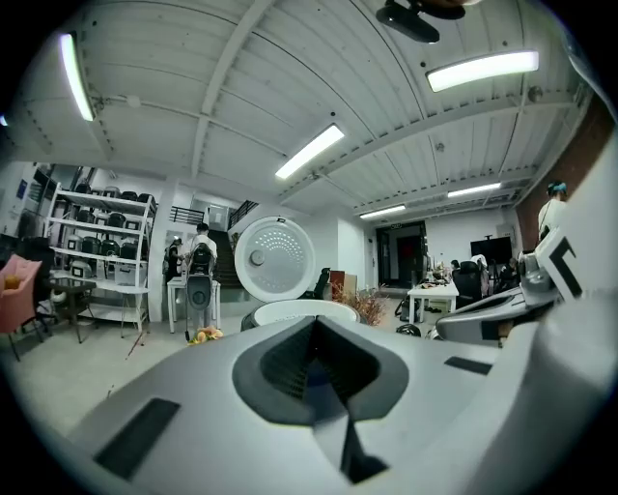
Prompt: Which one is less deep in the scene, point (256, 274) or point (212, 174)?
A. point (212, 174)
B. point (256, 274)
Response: B.

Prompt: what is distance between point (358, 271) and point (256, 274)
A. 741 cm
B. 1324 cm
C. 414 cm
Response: C.

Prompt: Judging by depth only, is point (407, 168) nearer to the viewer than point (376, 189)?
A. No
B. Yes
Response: B.

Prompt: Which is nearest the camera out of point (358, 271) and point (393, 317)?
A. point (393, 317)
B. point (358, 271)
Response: A.

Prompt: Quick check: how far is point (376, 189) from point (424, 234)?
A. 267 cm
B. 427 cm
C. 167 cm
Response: A.

